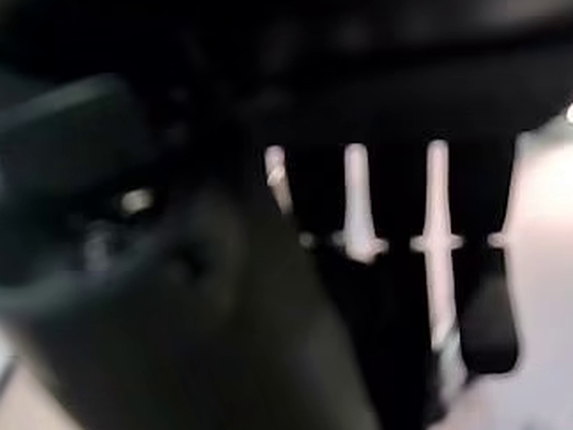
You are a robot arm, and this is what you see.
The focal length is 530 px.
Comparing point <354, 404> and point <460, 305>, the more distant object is point <460, 305>.
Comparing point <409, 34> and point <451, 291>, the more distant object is point <451, 291>.
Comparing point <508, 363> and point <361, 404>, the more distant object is point <508, 363>.
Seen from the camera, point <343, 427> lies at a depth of 6.8 cm.
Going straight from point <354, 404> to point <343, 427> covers 0.4 cm.
